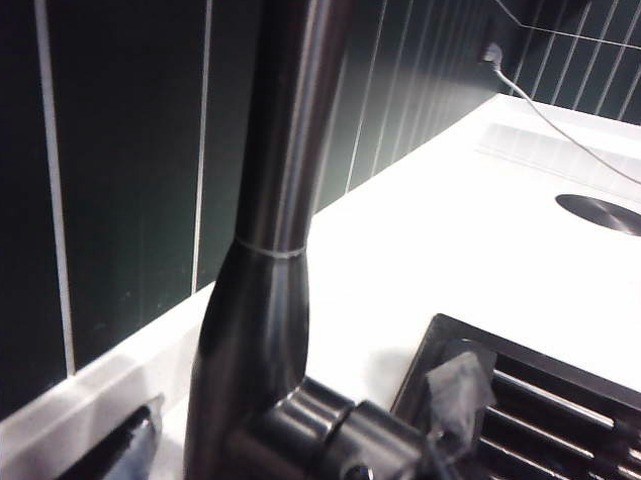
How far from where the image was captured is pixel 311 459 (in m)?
0.147

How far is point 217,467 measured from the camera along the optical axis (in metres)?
0.166

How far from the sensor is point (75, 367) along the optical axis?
19.6 centimetres

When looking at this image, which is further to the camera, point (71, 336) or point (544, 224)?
point (544, 224)

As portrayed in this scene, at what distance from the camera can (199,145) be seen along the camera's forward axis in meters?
0.223

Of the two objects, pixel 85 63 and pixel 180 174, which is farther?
pixel 180 174

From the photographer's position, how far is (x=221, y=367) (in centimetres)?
15.2

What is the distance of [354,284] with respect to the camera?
0.418 metres

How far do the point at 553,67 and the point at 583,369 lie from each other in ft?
5.451

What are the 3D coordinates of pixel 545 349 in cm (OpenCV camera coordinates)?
(18.8, 9.1, 38.2)

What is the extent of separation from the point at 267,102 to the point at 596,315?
0.447 metres

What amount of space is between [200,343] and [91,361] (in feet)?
0.250

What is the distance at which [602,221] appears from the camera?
722 mm

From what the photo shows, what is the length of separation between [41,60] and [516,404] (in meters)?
0.357

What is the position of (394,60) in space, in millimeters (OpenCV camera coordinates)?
(74, -179, 458)

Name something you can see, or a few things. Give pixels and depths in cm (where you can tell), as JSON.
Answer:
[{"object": "faucet", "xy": [279, 200], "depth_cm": 13.2}, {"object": "thin white cable", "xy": [534, 107]}, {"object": "round dark disc", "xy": [603, 212], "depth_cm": 77.1}]

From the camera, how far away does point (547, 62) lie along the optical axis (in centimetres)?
170.3
